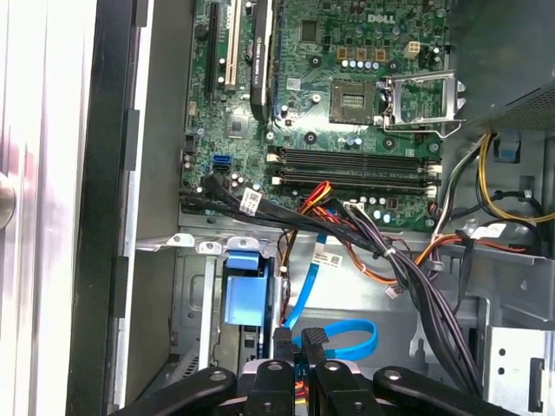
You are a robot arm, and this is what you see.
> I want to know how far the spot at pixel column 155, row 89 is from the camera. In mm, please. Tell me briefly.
That's 233 millimetres.
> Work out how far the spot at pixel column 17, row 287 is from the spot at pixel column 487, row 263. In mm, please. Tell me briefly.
The distance is about 430 millimetres.
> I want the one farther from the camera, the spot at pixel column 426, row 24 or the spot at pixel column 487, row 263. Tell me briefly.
The spot at pixel column 426, row 24 is farther.
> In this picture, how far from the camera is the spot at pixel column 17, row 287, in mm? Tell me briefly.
Somewhere near 350 millimetres.
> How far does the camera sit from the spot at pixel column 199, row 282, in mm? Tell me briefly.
Roughly 342 millimetres.
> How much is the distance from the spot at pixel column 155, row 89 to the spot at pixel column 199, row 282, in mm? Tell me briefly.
About 188 millimetres apart.
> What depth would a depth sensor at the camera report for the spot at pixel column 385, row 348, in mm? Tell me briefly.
It's 341 millimetres away.
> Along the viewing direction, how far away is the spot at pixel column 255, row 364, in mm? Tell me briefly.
The spot at pixel column 255, row 364 sits about 118 millimetres away.
